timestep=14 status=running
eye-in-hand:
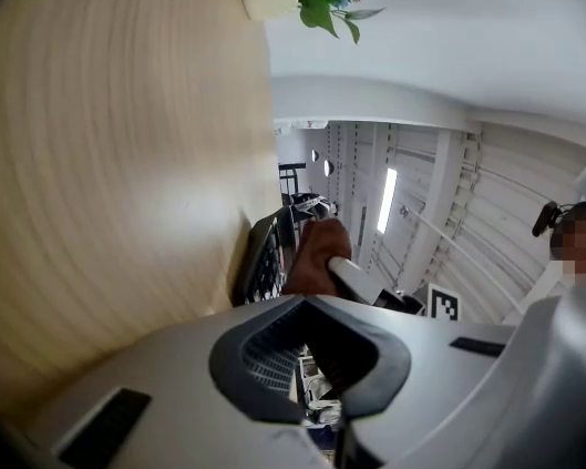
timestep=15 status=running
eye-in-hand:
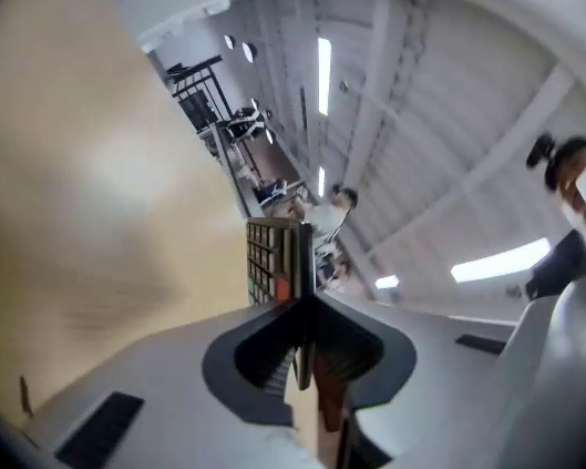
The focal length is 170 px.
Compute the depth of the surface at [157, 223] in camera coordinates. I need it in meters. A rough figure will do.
0.2

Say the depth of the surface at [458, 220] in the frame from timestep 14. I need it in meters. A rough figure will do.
1.7

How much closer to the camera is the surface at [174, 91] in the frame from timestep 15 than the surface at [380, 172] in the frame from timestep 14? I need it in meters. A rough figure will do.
1.2

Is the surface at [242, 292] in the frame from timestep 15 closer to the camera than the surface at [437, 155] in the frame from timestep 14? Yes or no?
yes

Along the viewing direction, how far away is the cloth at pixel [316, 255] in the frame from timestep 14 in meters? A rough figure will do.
0.2

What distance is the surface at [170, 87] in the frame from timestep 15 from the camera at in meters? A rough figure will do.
2.1

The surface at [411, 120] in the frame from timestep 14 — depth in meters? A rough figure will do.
1.0

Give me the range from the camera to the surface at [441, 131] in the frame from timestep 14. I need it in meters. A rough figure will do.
1.3

